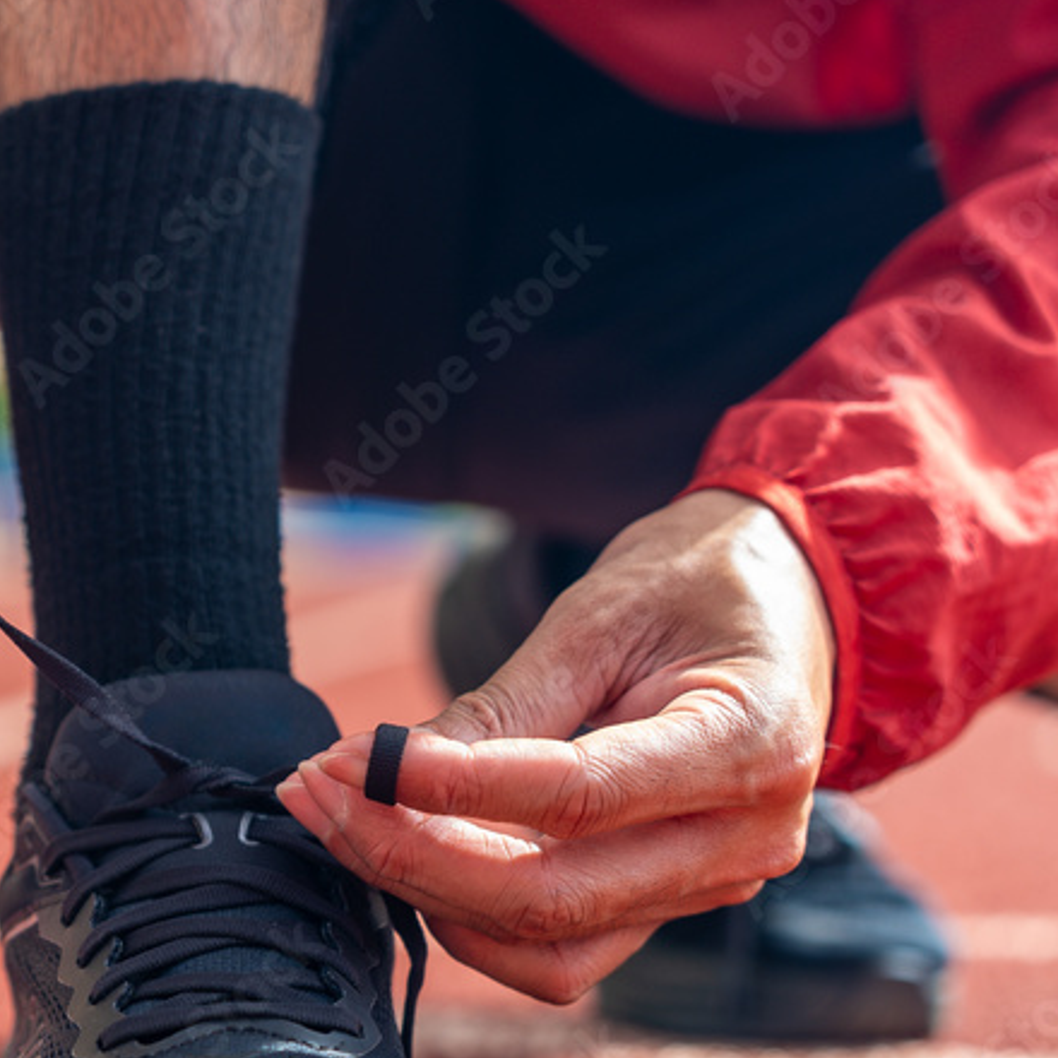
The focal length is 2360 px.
Estimate the distance between the camera and the black shoelace seen at column 133, row 910.
A. 7.7 centimetres
B. 26.0 centimetres
C. 14.2 centimetres
D. 47.7 centimetres
D
Estimate the distance between the camera and the black sock seen at column 147, row 366.
A. 24.1 centimetres
B. 106.1 centimetres
C. 50.6 centimetres
D. 222.6 centimetres
C
Estimate the distance between the camera and the black shoe in background seen at column 761, row 943.
A. 77.1 centimetres
B. 168.5 centimetres
A
